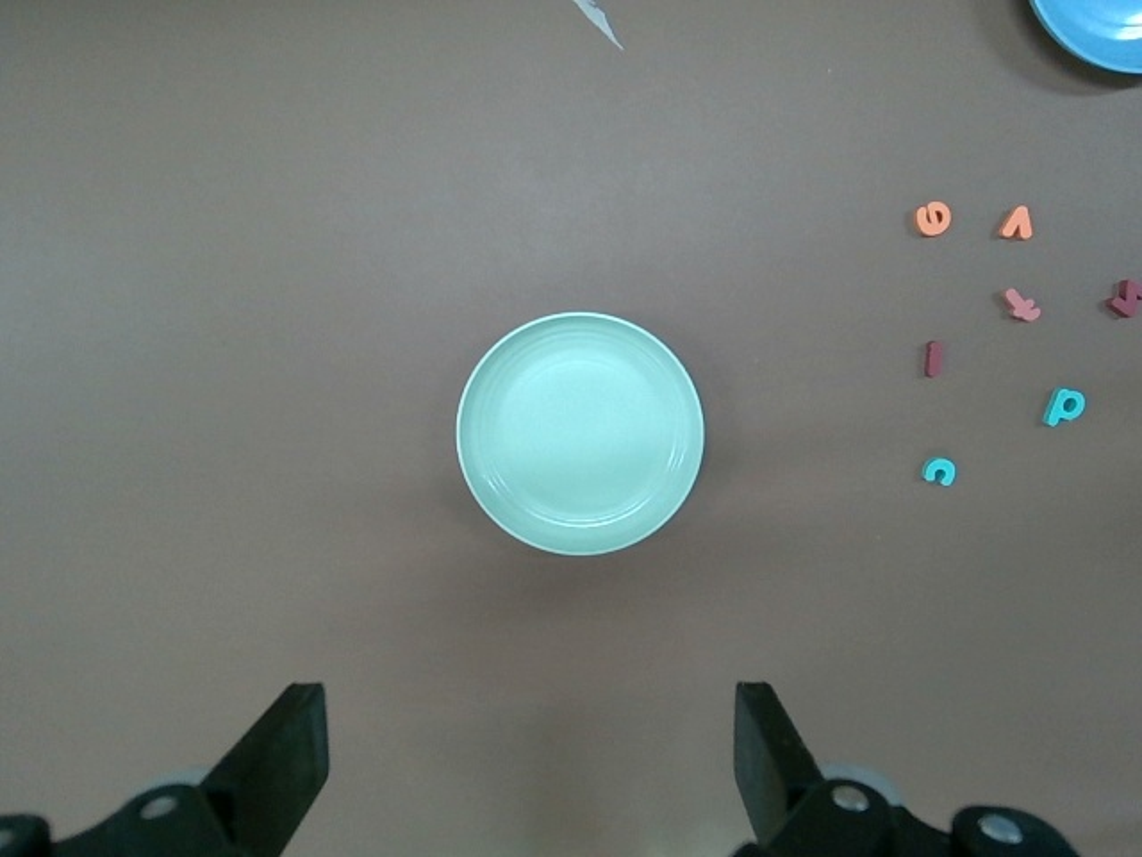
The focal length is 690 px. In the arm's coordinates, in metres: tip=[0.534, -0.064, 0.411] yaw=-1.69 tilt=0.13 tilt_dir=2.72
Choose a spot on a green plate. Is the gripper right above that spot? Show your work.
Green plate: at (580, 432)
Spot straight below the gripper: (582, 408)
Error right in the image ≈ -0.002 m
Error up in the image ≈ -0.020 m
Image right, in the arm's axes = (cos(yaw), sin(yaw)) = (cos(-1.69), sin(-1.69)) = (-0.119, -0.993)
Image up, in the arm's axes = (-sin(yaw), cos(yaw)) = (0.993, -0.119)
Move = error right × image right + error up × image up = -0.002 × (-0.119, -0.993) + (-0.020) × (0.993, -0.119) = (-0.020, 0.004) m
Goal = tip + move = (0.534, -0.064) + (-0.020, 0.004) = (0.514, -0.060) m
Length of the move = √((-0.020)² + 0.004²) = 0.02040 m
Lined up (within 0.02 m)? 0.02040 ≥ 0.02, so no
